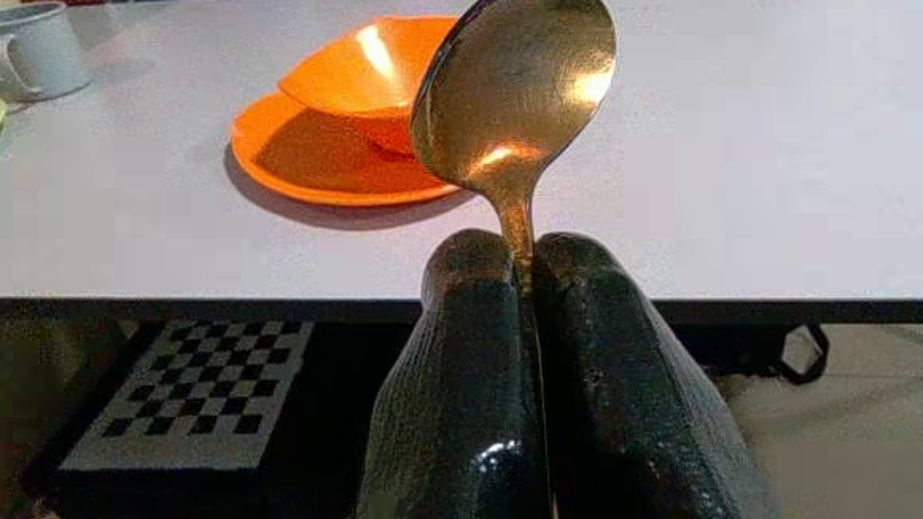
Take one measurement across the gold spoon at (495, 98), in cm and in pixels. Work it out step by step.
True size ≈ 3.1 cm
Opposite edges: (427, 67), (576, 136)
Size in pixels = sqrt((576 - 427)^2 + (136 - 67)^2) = 164 px
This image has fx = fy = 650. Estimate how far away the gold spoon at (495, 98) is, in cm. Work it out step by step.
Depth = focal length * true size / size in pixels = 650 * 3.1 / 164 = 12.3 cm
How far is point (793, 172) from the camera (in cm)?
37.2
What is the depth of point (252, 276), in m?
0.33
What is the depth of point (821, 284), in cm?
28.8
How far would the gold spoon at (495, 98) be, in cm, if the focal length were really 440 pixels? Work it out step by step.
Depth = focal length * true size / size in pixels = 440 * 3.1 / 164 = 8.3 cm
